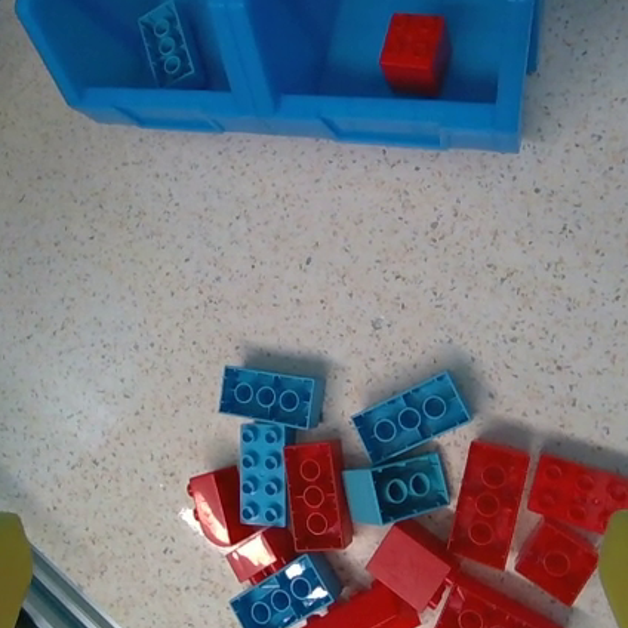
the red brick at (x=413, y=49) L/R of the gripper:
right
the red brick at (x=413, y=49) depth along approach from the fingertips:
11.9 in
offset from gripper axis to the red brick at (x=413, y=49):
right: 2.4 in and up: 2.6 in
